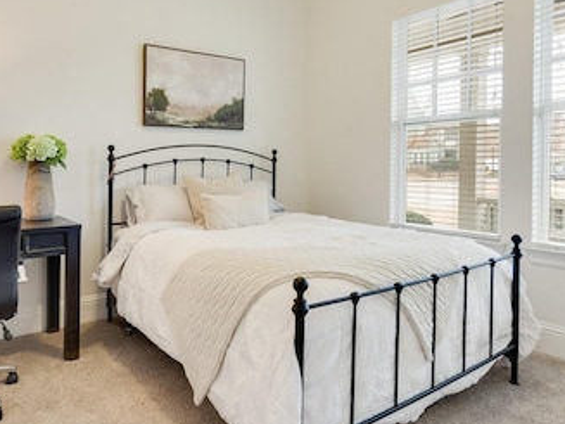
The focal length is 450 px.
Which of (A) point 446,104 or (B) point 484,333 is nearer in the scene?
(B) point 484,333

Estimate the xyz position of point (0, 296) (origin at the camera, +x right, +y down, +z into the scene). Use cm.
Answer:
(-125, 37, 195)

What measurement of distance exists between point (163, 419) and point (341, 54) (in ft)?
10.7

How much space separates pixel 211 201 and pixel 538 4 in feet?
7.88

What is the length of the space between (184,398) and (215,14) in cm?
292

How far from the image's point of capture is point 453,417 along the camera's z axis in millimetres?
2151

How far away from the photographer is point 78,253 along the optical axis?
257 centimetres

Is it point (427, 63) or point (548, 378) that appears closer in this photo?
point (548, 378)

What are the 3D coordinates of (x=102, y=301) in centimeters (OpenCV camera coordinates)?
(-133, 64, 329)

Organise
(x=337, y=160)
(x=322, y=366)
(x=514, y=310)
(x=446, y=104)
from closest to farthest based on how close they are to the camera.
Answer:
(x=322, y=366)
(x=514, y=310)
(x=446, y=104)
(x=337, y=160)

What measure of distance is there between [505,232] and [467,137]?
715 mm

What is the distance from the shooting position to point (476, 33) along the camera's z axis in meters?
3.15

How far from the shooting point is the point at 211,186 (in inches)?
125

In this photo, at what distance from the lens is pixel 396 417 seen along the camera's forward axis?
1.87 metres

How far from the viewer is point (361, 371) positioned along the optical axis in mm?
1723

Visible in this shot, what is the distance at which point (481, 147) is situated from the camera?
3.18 meters

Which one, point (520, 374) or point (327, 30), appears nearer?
point (520, 374)

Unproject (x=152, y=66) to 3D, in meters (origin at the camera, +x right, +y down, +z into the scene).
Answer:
(-1.01, -1.13, 3.30)

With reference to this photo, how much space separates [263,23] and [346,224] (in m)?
2.05

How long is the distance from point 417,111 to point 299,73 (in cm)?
129

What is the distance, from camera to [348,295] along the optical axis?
165cm

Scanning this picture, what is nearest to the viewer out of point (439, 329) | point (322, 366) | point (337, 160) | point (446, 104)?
point (322, 366)

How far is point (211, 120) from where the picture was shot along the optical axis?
3.66 metres
